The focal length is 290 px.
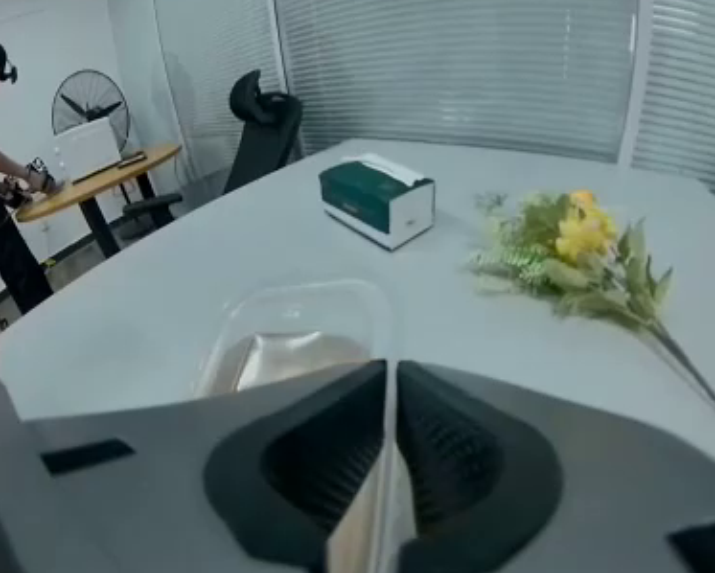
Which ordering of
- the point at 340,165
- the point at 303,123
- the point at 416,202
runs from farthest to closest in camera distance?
the point at 303,123
the point at 340,165
the point at 416,202

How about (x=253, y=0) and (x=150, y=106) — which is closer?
(x=253, y=0)

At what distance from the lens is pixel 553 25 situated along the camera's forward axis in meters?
0.375

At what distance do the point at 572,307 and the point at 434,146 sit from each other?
62.0 cm

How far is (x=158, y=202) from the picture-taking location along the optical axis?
1017mm

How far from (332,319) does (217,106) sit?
1422 mm

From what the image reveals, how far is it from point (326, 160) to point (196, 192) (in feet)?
5.174

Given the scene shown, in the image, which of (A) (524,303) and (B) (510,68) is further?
(B) (510,68)

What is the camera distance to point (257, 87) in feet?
2.338

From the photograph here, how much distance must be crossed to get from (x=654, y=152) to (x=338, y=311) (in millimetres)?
774

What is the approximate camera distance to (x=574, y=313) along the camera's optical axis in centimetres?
23.9

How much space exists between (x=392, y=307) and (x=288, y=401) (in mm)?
217

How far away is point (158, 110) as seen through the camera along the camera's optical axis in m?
1.580

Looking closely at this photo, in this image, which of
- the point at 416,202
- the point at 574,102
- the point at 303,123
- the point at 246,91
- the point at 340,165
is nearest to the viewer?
the point at 416,202

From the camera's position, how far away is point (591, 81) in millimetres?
407

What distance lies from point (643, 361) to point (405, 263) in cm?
26.5

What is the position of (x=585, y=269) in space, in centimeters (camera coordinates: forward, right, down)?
(21.5, 20.3, -0.7)

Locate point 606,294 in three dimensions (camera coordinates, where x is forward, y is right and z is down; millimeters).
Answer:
(197, 209, 17)

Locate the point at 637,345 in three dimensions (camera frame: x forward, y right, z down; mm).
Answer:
(195, 245, 68)

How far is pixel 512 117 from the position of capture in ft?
1.864

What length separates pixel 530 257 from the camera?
254mm

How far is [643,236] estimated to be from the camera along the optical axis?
0.184 meters

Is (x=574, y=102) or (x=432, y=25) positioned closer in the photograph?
(x=574, y=102)
